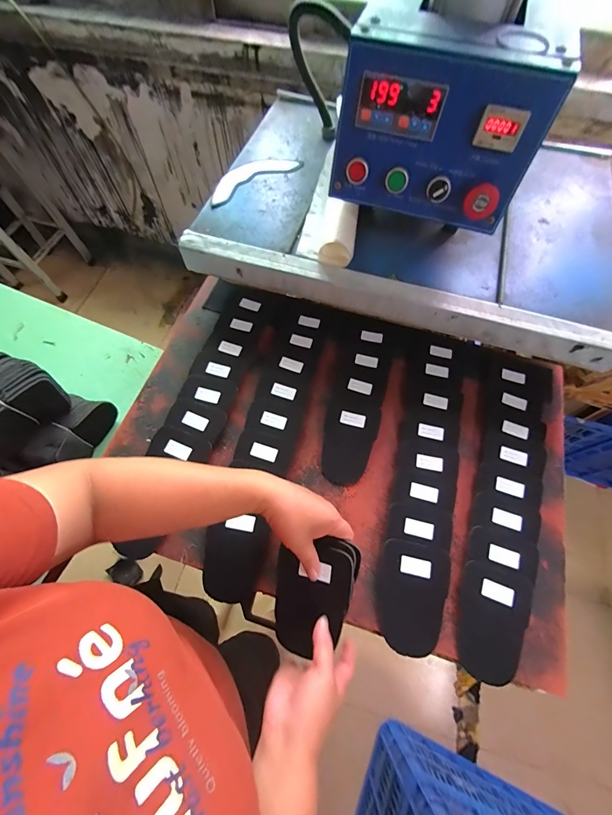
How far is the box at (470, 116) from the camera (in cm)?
40.8
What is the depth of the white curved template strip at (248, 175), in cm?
61.6
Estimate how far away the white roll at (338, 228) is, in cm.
52.2
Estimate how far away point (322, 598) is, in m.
0.383
